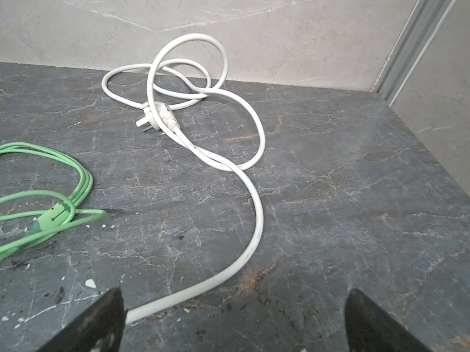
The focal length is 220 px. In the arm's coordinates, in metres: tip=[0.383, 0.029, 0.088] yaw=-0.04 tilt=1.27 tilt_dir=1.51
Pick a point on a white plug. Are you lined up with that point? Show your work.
White plug: pixel (155, 117)
Spot straight below the gripper: (222, 342)
Error right in the picture ≈ -0.089 m
Error up in the picture ≈ 0.202 m
Picture right, in the arm's axes = (cos(yaw), sin(yaw)) = (cos(-0.04), sin(-0.04)) = (0.999, -0.040)
Picture up, in the arm's axes = (-sin(yaw), cos(yaw)) = (0.040, 0.999)
Move = error right * picture right + error up * picture up = -0.089 * (0.999, -0.040) + 0.202 * (0.040, 0.999) = (-0.081, 0.205) m
Target = tip + move = (0.383, 0.029) + (-0.081, 0.205) = (0.302, 0.234) m
Distance to move = sqrt((-0.081)^2 + 0.205^2) = 0.220 m
Lined up (within 0.02 m)? 0.220 >= 0.02, so no
